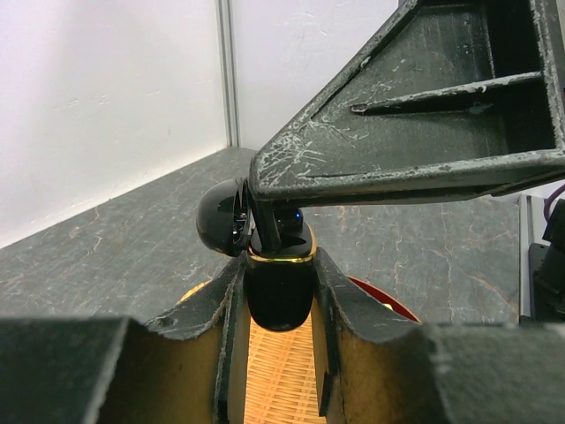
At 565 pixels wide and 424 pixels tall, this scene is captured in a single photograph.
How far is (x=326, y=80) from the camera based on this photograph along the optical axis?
0.80m

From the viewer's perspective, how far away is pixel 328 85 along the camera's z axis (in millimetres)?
103

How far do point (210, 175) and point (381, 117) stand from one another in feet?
2.37

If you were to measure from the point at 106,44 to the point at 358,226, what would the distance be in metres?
0.57

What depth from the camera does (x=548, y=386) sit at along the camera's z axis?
3.0cm

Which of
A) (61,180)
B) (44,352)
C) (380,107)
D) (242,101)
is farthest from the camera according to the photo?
(242,101)

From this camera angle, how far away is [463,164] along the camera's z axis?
0.297 ft

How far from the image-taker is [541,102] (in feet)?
0.29

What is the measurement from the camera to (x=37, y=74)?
555 millimetres

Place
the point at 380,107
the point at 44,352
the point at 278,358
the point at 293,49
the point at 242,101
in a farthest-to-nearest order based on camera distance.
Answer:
the point at 242,101 → the point at 293,49 → the point at 278,358 → the point at 380,107 → the point at 44,352

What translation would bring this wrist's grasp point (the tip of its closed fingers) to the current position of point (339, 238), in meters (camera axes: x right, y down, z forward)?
(0.087, 0.022, 0.418)

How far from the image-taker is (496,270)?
1.620 ft

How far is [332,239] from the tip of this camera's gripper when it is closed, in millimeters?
420

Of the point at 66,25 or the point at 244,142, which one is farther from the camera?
the point at 244,142

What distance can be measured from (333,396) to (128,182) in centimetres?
76.4

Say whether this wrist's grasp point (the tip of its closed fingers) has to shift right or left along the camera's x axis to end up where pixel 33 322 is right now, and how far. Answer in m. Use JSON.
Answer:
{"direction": "left", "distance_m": 0.023}

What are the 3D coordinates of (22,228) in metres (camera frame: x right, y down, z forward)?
(-0.456, 0.026, 0.589)

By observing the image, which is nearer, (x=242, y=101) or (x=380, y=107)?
(x=380, y=107)

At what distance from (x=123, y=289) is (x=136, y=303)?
38mm

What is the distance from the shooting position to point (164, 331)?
67 mm

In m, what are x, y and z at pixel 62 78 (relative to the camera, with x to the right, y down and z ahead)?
(-0.387, -0.232, 0.587)

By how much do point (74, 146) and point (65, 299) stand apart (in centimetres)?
32.3

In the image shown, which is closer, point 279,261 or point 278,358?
point 279,261

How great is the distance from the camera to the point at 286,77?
84.9cm

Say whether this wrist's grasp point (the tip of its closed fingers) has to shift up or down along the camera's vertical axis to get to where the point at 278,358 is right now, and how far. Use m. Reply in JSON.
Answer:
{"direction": "down", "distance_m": 0.129}

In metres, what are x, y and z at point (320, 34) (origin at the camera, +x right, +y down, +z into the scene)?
(0.073, -0.400, 0.767)

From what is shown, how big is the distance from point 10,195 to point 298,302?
2.128ft
